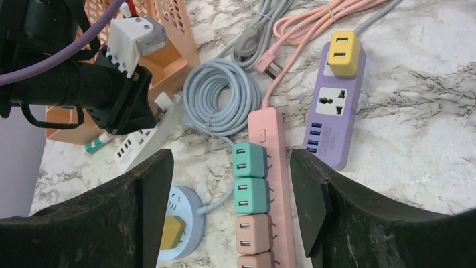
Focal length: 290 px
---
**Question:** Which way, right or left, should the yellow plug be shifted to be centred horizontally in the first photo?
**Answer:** Left.

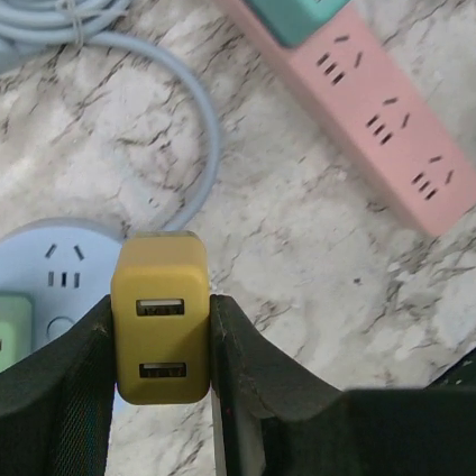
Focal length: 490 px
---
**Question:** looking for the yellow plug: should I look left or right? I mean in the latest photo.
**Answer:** Left.

